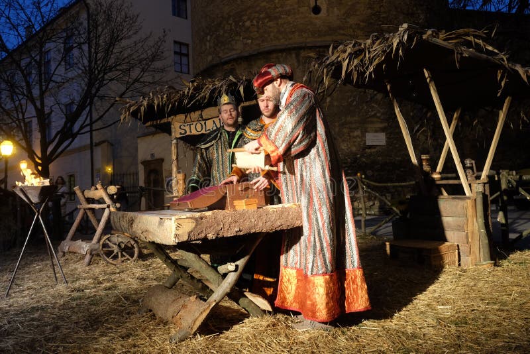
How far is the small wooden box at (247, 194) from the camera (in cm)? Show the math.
Edges: (225, 198), (265, 194)
Physical span ≈ 26.7 cm
Span in pixels = √((265 - 225)² + (198 - 194)²) = 40 px
Focal length ≈ 380 px
Distance from the camera = focal length × physical span / span in pixels = 380 × 26.7 / 40 = 253.7 cm
